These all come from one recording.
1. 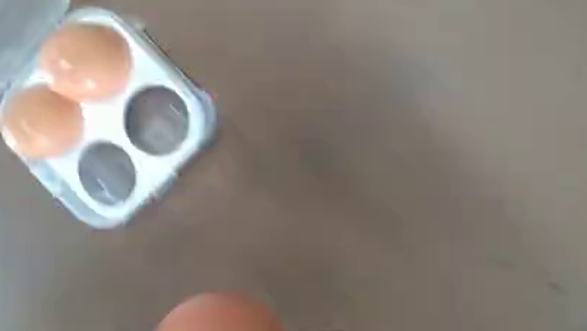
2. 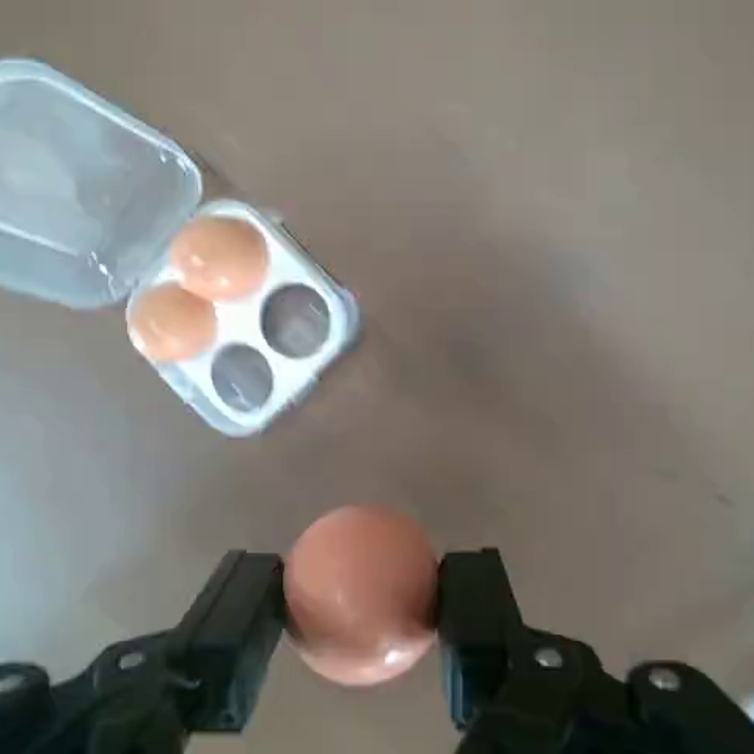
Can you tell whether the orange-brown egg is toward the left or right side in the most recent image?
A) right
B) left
B
